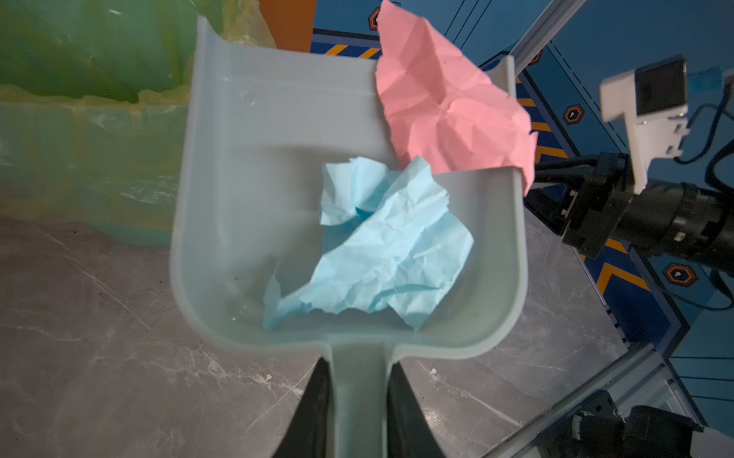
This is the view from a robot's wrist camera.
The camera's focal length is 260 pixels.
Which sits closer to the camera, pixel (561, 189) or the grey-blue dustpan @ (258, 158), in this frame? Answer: the grey-blue dustpan @ (258, 158)
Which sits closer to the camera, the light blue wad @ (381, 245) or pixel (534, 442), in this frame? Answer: the light blue wad @ (381, 245)
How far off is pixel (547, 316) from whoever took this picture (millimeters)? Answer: 518 mm
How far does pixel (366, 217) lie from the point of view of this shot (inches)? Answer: 4.0 in
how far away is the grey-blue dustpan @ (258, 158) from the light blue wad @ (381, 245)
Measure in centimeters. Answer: 6.4 cm
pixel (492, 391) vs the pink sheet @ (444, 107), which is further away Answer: pixel (492, 391)
